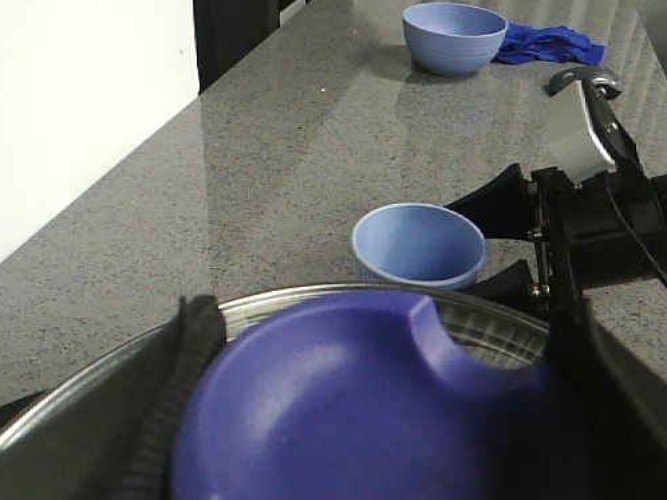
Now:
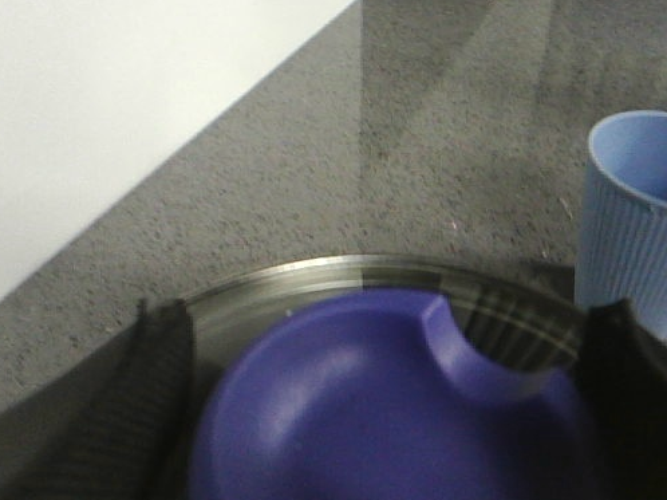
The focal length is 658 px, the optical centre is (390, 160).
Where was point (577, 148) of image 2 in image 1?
hidden
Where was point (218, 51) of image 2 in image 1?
[43, 165]
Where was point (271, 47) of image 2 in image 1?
[101, 154]
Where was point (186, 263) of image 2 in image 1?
[4, 371]
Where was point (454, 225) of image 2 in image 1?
hidden
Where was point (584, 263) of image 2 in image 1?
hidden
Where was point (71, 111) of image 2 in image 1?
out of view
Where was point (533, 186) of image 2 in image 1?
[341, 266]
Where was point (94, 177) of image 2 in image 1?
out of view
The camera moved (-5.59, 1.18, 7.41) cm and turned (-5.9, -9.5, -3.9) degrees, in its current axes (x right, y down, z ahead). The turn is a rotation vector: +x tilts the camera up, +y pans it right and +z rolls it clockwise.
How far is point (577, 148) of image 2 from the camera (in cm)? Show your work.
In image 1: hidden, so can't triangulate
Depth ≈ 50.9 cm
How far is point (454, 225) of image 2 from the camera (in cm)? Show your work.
In image 1: hidden, so can't triangulate
Depth ≈ 42.6 cm
